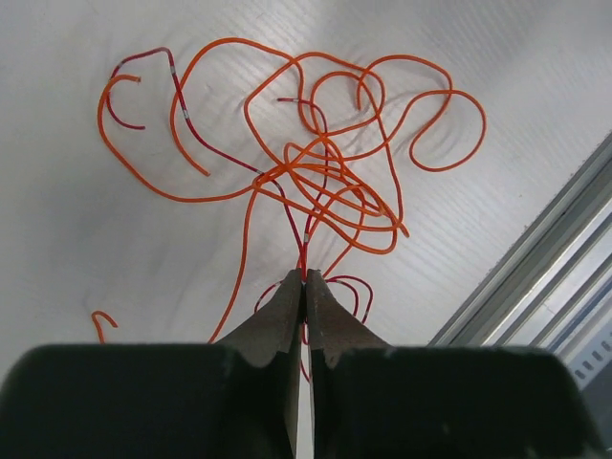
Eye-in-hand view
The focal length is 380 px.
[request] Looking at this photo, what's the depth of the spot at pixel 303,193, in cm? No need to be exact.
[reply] 20
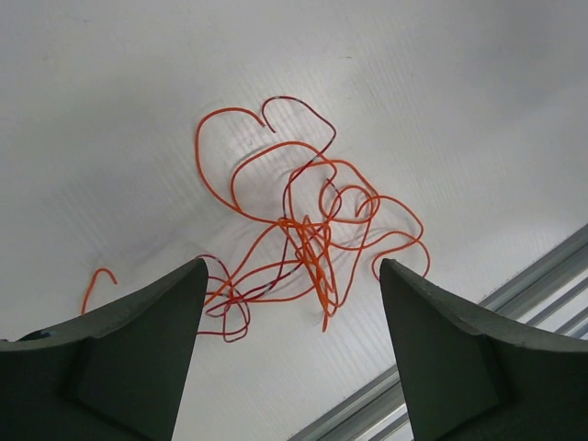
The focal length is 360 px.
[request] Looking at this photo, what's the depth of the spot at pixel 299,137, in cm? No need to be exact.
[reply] 24
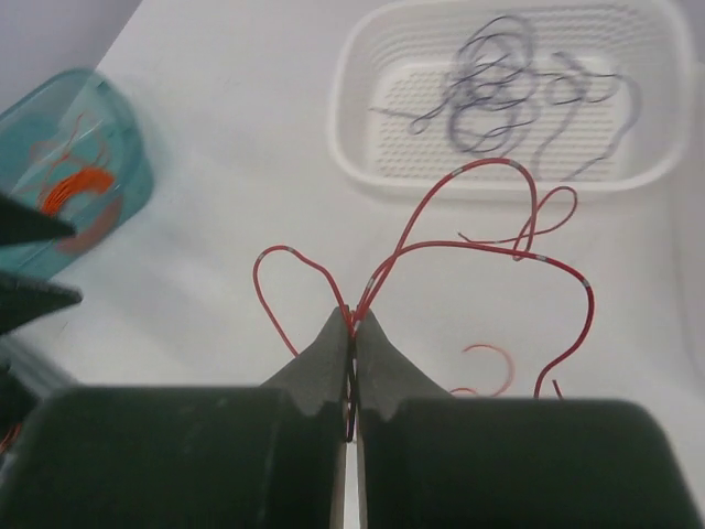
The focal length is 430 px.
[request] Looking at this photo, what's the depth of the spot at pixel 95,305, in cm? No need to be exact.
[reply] 60
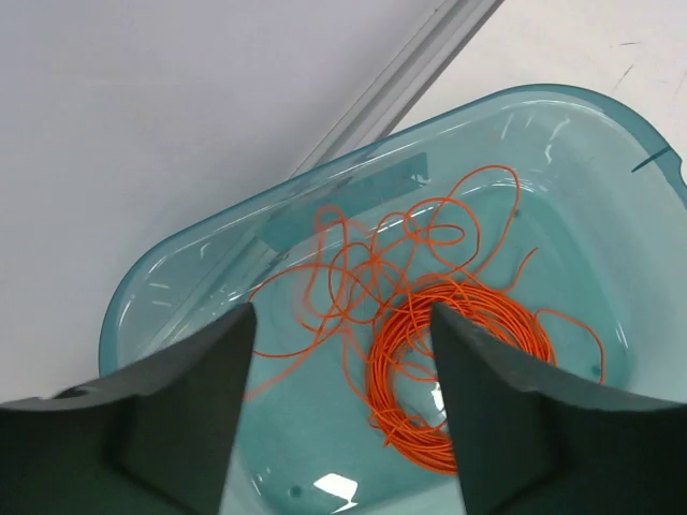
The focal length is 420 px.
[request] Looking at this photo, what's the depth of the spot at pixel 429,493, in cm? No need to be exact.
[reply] 31
